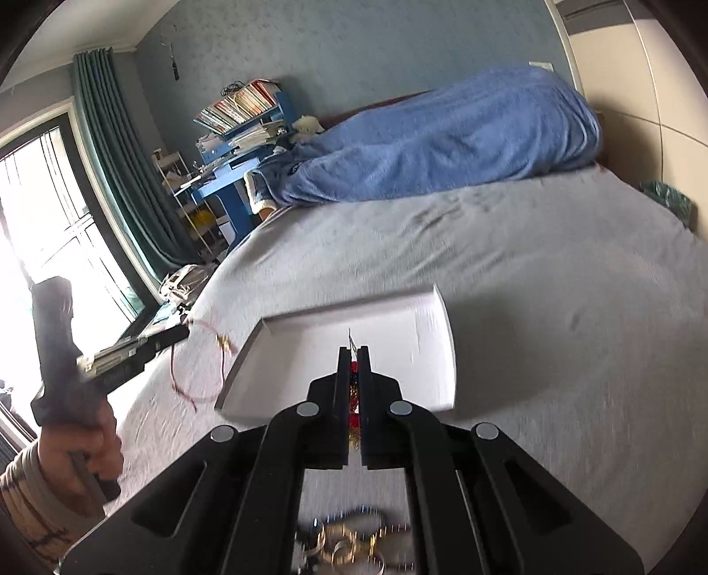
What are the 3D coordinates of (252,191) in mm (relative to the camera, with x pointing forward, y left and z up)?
(1022, 408, 409)

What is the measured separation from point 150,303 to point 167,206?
79.3cm

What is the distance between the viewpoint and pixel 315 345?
1.310 feet

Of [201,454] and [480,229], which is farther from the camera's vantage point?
[480,229]

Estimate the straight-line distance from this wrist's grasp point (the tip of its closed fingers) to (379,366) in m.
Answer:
0.210

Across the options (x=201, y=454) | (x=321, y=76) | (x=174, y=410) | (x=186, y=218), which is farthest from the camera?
(x=186, y=218)

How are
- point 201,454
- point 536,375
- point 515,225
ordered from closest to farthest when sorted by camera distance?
point 201,454
point 536,375
point 515,225

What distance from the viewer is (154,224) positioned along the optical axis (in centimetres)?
161.5

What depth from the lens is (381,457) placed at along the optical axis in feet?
0.215

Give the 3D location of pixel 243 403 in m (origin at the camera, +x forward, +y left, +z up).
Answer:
(0.340, 0.151, -0.159)

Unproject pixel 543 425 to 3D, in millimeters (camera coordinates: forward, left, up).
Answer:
(188, -183, -129)

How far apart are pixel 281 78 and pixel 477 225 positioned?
1.689 metres

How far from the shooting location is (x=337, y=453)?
0.218 feet

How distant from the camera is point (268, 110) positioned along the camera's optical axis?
137.3 cm

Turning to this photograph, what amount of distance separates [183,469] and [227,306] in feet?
1.990

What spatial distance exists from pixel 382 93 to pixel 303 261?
135.3 centimetres

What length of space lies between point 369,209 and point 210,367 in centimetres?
65.2

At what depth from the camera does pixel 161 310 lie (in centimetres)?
165.6

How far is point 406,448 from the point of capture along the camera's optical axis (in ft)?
0.217

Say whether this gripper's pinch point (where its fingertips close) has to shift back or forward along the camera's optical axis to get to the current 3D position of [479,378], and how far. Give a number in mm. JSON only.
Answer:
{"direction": "forward", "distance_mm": 134}

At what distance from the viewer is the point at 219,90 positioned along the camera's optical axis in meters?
1.441

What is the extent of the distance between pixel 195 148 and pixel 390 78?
5.279ft

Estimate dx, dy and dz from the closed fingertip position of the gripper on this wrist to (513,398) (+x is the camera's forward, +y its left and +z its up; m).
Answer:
(0.098, -0.165, -0.074)

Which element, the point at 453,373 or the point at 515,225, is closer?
the point at 453,373

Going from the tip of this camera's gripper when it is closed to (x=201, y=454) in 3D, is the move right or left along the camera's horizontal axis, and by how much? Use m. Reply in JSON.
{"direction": "left", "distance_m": 0.041}

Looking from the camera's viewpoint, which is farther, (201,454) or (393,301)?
(393,301)

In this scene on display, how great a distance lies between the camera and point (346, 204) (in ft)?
3.169
